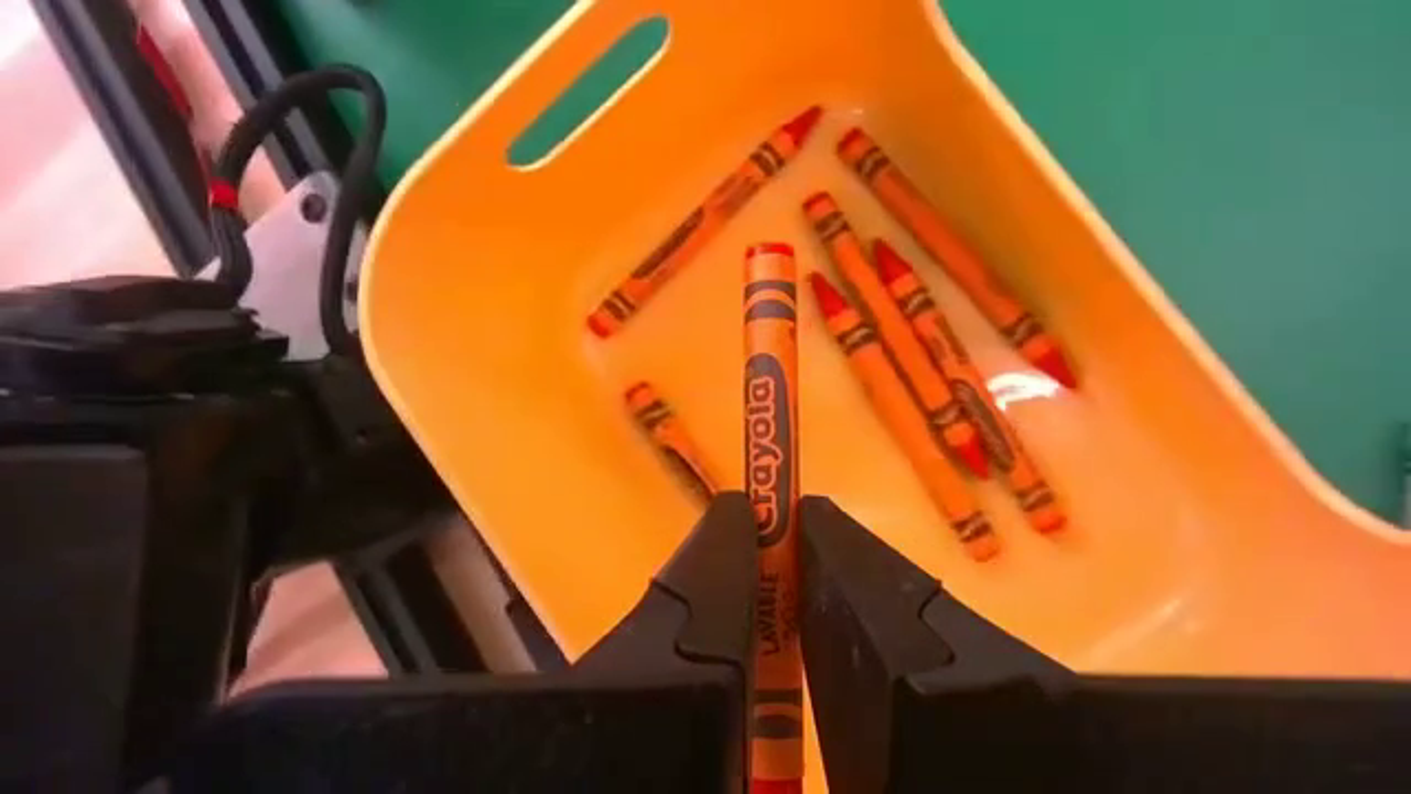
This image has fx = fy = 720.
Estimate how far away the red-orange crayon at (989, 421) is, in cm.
19.8
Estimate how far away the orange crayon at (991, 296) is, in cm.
20.0
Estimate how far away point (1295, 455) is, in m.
0.138
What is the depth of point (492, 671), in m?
0.248
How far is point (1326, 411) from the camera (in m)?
0.184
